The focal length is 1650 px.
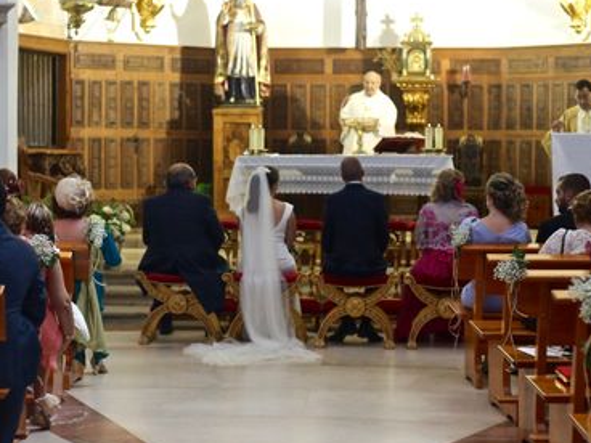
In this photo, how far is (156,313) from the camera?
11.7 meters

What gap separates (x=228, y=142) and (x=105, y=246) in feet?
28.8

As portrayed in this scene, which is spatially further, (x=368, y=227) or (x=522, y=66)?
(x=522, y=66)

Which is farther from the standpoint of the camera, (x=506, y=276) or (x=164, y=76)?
(x=164, y=76)

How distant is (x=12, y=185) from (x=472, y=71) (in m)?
11.4

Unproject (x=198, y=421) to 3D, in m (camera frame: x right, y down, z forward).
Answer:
(-0.51, 1.05, 8.67)

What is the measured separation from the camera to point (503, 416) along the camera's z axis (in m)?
8.95

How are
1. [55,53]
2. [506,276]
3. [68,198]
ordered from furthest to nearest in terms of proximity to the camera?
[55,53], [68,198], [506,276]

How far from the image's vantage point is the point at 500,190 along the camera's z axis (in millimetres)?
10293

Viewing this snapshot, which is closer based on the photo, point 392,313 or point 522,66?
point 392,313

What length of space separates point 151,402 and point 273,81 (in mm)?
12159

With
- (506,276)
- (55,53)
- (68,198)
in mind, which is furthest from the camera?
(55,53)

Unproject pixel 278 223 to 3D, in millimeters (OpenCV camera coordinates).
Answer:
(-116, 17, 11399)

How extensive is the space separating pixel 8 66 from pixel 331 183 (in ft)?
12.1

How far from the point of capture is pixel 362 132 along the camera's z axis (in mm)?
18156

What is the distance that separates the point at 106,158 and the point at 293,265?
895 cm

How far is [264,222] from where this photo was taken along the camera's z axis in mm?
11163

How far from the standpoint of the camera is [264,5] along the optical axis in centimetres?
2172

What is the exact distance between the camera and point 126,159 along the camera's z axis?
65.9 feet

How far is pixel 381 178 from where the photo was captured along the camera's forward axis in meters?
14.9

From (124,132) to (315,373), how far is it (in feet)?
33.0

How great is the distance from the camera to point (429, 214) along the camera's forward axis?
11527 millimetres

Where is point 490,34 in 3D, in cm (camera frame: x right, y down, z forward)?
(250, -240, 2134)
